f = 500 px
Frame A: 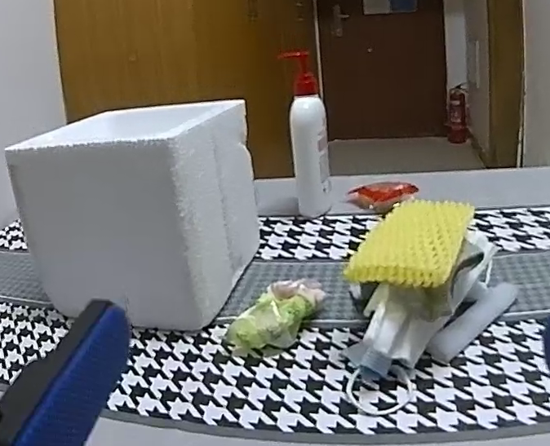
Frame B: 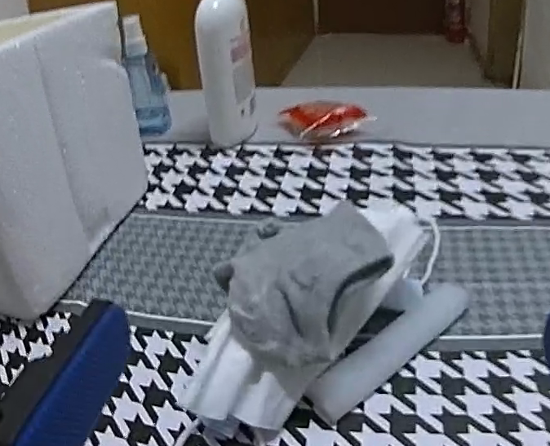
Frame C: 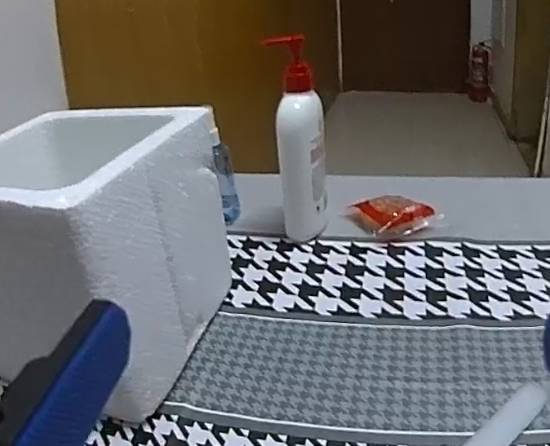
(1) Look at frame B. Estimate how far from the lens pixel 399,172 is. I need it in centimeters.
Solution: 40.7
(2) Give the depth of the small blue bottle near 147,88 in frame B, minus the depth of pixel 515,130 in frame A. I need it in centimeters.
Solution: -222.1
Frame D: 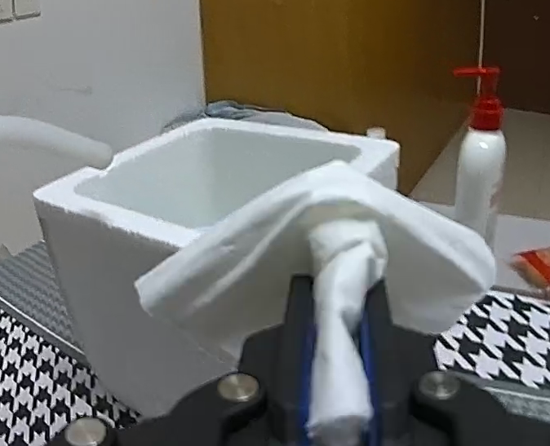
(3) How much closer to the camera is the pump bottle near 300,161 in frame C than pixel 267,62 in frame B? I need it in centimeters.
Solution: 211.8
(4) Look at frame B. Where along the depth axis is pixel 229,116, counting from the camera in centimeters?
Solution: 46.3
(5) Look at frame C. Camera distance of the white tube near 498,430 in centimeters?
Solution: 26.1
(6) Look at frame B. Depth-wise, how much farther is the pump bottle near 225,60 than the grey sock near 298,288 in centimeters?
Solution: 22.1
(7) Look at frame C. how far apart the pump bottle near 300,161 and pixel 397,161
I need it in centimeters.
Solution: 223.8
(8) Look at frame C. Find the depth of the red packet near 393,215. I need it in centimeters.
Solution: 48.8
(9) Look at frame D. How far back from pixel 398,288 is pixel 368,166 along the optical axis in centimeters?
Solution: 17.4
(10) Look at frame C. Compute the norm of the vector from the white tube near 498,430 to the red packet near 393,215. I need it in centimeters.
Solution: 26.6
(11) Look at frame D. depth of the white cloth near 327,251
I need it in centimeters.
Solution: 10.7
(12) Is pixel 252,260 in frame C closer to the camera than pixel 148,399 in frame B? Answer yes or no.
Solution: no
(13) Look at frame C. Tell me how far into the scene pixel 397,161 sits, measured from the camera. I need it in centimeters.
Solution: 259.8
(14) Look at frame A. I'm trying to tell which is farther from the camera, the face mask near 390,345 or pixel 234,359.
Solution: pixel 234,359
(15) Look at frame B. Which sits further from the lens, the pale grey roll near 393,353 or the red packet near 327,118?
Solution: red packet
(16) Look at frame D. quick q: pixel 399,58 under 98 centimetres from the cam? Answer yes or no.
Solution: no
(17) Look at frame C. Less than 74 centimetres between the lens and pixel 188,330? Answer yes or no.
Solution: yes
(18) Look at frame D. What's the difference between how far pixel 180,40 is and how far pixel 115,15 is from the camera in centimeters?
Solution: 27.6
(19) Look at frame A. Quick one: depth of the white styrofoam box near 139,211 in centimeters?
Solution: 37.0
